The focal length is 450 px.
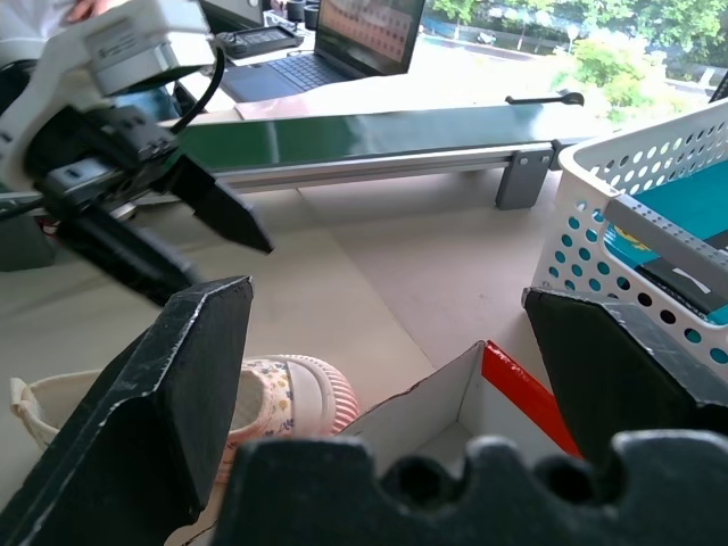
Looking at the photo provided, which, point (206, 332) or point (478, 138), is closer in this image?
point (206, 332)

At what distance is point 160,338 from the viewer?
0.215 feet

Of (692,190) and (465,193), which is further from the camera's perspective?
(465,193)

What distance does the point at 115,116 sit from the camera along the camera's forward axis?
0.647 feet

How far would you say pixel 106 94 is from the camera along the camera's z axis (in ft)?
0.580

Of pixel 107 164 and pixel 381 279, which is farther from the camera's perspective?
pixel 381 279

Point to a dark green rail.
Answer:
[375,138]

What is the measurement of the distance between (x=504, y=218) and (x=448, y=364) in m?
0.269

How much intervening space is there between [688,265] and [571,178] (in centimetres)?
8.0

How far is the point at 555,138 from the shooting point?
0.445 m

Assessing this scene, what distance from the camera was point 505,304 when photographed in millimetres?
366

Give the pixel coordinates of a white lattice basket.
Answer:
(637,261)

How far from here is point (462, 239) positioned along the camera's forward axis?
16.87 inches

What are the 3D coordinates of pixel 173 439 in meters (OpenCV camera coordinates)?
(-0.025, 0.023, 0.060)

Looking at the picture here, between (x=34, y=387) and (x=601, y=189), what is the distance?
1.010 feet

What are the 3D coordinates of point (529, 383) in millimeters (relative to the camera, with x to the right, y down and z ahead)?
(80, 54, 214)

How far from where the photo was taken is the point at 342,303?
0.363 meters

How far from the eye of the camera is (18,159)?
19.1 cm
